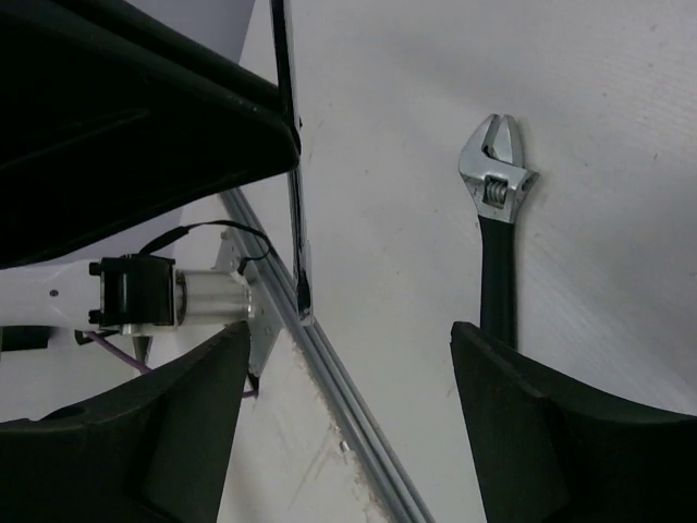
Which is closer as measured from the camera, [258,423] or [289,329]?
[289,329]

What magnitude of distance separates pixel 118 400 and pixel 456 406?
22.9cm

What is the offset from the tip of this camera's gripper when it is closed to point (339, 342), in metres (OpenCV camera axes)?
(-0.011, 0.045, 0.229)

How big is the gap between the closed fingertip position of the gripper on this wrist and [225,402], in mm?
47

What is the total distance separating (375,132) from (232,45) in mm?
376

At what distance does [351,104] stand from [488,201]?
18.2cm

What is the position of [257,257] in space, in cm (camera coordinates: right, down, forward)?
(-11.4, -0.8, 50.6)

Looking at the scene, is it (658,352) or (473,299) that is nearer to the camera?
(658,352)

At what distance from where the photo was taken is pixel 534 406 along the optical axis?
8.0 centimetres

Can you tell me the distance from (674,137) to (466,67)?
134 mm

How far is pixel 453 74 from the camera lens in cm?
28.3

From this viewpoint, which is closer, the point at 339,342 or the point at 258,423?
the point at 339,342

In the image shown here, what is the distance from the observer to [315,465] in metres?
0.39

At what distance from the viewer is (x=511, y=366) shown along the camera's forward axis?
98 millimetres

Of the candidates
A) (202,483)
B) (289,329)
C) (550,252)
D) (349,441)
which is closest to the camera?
(202,483)

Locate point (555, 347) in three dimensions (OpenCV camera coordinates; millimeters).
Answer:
(105, 43, 222)

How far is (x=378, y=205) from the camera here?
0.34 m

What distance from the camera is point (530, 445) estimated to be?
83 mm

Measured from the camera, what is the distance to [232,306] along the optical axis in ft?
1.62

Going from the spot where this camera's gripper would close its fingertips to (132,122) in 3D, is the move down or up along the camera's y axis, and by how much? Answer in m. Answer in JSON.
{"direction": "up", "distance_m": 0.057}

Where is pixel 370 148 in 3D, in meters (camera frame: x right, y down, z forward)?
(0.014, -0.095, 0.350)

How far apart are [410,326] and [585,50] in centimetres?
19.5

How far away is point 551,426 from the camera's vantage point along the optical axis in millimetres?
74

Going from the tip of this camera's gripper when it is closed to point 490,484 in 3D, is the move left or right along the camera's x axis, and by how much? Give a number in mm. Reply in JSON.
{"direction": "right", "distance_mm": 37}

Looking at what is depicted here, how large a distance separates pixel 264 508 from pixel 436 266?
14.26 inches

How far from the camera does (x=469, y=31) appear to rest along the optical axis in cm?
27.3

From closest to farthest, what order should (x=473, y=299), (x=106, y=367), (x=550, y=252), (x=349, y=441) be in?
(x=550, y=252) < (x=473, y=299) < (x=349, y=441) < (x=106, y=367)
